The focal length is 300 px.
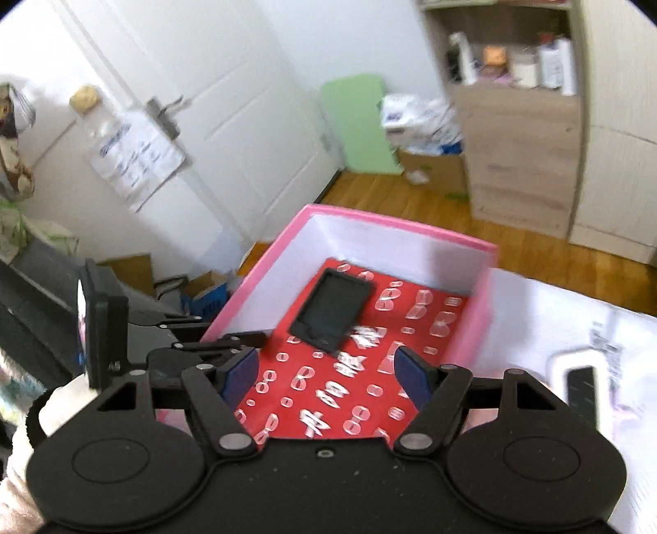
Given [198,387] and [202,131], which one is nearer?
[198,387]

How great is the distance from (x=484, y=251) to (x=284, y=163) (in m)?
1.412

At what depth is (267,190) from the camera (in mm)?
1413

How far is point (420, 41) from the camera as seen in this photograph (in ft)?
2.984

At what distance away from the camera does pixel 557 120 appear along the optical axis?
0.625 meters

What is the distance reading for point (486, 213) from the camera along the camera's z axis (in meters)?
1.149

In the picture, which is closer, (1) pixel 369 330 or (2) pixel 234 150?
(1) pixel 369 330

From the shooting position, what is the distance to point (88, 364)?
15.9cm

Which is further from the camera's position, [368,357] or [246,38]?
[246,38]

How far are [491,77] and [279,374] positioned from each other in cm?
107.9

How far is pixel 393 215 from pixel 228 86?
0.977 metres

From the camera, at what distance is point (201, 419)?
0.064 m

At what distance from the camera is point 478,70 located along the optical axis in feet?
2.453

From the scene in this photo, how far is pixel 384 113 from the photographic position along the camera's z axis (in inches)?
44.00

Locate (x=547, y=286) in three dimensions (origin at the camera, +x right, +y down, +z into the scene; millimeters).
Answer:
(237, 0, 264)

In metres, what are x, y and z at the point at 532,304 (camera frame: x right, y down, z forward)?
(0.215, 0.018, 0.264)

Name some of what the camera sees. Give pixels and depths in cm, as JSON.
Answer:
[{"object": "white door", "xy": [197, 123], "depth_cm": 103.6}, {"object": "black screen", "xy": [579, 386], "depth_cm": 19.1}]

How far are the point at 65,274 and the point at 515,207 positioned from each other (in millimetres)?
1525
